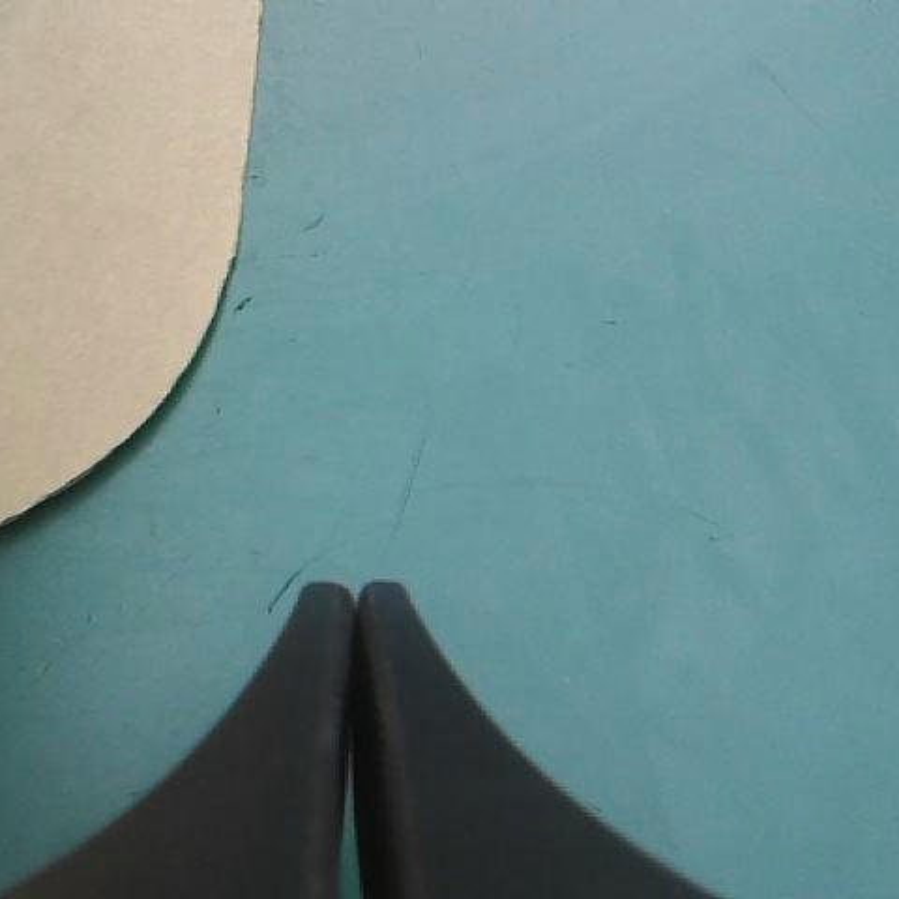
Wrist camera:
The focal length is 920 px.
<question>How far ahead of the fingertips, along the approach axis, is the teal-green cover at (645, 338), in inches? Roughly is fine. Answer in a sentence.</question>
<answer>The forward offset of the teal-green cover at (645, 338) from the gripper's fingertips along the approach axis is 6 in.</answer>
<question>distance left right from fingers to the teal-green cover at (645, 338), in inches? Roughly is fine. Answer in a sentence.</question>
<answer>The off-center distance of the teal-green cover at (645, 338) from the gripper centerline is 3 in to the right.</answer>
